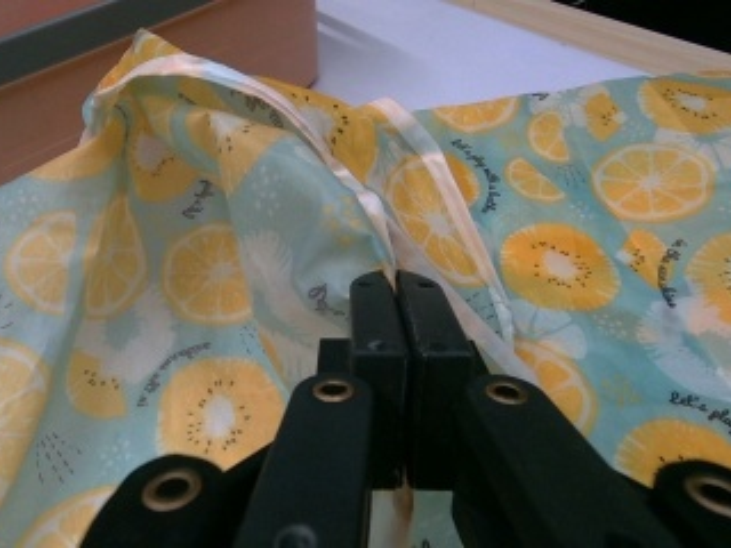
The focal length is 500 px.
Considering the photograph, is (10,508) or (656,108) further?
(656,108)

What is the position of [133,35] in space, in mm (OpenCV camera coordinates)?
(-104, -107, 216)

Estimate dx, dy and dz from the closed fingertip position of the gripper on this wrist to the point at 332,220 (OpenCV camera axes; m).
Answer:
(-0.011, -0.019, 0.004)

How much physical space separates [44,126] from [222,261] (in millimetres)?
109

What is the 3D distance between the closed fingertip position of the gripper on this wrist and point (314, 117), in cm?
7.2

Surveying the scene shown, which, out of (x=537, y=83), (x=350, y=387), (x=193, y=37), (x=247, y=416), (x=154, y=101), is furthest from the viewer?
(x=537, y=83)

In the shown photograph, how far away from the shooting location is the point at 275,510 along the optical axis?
0.163 feet

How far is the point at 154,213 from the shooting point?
18.2cm

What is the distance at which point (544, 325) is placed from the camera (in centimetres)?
19.9

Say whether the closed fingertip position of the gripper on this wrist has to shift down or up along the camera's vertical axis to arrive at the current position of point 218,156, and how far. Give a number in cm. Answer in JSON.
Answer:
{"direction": "up", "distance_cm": 4.1}

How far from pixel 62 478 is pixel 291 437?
0.152 metres

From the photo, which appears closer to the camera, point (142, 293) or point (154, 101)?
point (154, 101)

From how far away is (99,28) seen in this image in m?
0.205

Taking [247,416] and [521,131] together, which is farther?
[521,131]

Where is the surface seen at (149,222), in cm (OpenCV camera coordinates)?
(-8.2, -1.9, 18.4)

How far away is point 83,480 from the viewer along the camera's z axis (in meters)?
0.166

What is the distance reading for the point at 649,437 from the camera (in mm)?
170

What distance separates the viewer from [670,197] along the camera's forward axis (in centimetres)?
23.5

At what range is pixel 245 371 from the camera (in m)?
0.188

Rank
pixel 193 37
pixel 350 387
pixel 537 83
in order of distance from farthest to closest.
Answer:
pixel 537 83
pixel 193 37
pixel 350 387

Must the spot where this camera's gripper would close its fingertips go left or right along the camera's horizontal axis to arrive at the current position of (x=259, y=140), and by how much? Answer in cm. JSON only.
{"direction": "left", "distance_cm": 3.1}

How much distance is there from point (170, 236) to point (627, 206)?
0.203 metres

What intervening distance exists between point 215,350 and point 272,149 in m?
0.098

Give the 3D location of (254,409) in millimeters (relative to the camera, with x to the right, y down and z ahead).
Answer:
(-41, 50, 180)

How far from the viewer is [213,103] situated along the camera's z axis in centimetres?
13.9

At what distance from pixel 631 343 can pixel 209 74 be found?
0.176m
